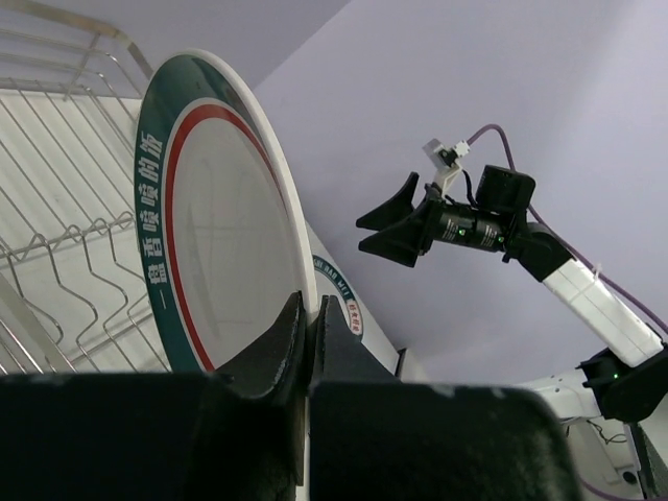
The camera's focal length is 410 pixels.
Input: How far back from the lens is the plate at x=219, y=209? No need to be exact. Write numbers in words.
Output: Nineteen centimetres.
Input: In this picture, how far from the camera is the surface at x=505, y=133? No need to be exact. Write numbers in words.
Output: Eighty-one centimetres.
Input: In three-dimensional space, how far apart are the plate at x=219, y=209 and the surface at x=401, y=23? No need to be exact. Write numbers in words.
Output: Seventy-seven centimetres.
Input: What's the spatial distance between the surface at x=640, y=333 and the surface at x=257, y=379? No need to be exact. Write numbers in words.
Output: Sixty-six centimetres.
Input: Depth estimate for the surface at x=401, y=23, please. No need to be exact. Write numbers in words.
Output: Eighty centimetres.
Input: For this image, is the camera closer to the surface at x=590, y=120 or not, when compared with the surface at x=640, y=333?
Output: No.
